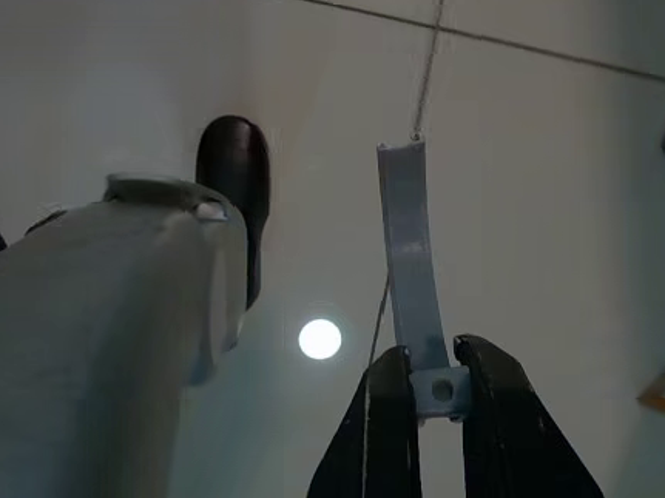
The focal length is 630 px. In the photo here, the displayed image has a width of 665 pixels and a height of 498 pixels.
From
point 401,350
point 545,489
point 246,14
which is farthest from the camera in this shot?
point 246,14

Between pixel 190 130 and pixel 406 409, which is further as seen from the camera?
pixel 190 130

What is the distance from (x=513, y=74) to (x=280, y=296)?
330 millimetres

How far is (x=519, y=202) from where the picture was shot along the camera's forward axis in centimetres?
65.3

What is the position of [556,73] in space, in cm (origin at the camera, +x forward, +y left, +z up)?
(62.2, -22.7, 17.8)

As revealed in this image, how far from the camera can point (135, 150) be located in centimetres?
62.5

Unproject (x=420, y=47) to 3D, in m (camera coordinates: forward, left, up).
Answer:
(0.608, -0.086, 0.196)

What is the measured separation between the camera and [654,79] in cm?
62.2

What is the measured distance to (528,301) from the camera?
2.237 ft

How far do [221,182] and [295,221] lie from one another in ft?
0.281

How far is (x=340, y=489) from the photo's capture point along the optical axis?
0.246ft

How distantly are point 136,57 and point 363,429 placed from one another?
0.580 metres

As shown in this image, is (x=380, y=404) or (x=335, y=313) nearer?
(x=380, y=404)

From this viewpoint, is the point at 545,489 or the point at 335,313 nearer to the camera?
the point at 545,489

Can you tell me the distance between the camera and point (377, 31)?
23.56 inches

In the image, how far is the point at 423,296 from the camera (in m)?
0.111

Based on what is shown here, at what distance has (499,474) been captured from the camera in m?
0.074

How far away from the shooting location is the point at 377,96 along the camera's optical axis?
0.615m

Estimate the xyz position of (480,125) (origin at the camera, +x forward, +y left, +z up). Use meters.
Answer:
(0.635, -0.152, 0.127)

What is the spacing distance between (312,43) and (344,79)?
44 mm

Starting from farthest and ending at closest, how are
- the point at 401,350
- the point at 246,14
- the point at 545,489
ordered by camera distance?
the point at 246,14, the point at 401,350, the point at 545,489

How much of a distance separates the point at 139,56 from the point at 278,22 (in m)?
0.131

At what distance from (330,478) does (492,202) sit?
605 millimetres
